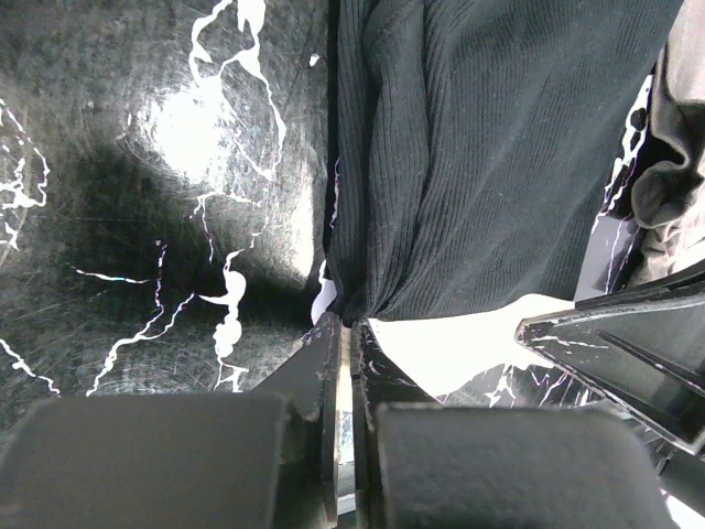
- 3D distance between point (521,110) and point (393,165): 2.4 in.
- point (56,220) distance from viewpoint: 3.9 in.
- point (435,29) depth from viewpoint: 5.3 in.
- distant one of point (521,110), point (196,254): Point (521,110).
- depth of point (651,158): 9.3 in.
